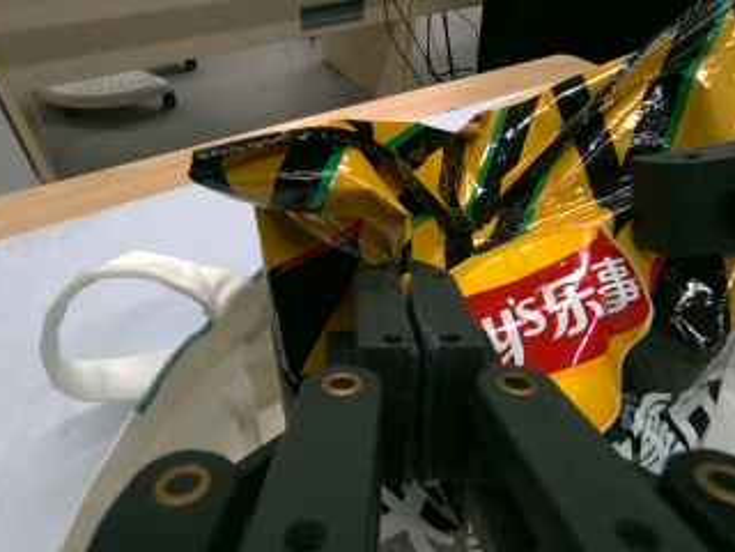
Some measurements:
Could you estimate how far pixel 318,81 is from the camera in cm?
=> 194.9 centimetres
Could you estimate how far pixel 164,516 is from the camera in cm?
=> 5.0 centimetres
Could you estimate how far pixel 161,302 is from the camera in cm?
=> 31.3 centimetres
Could you estimate how far pixel 416,392 is from the camera in cm?
=> 8.2 centimetres
Could you estimate how far pixel 118,431 is from the camera in cm?
=> 24.9 centimetres
